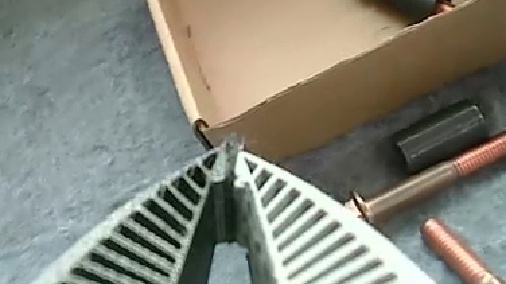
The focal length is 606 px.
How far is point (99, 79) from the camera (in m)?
0.326
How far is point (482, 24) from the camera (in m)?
0.237
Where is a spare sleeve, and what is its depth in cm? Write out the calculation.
Pixel: (443, 132)
Edges: (401, 155), (482, 115)
Span in the image = √((482 - 401)² + (155 - 115)²) = 90 px
True span ≈ 3.4 cm
Distance = focal length · true span / span in the image = 606 · 3.4 / 90 = 22.9 cm
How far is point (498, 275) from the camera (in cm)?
21.4
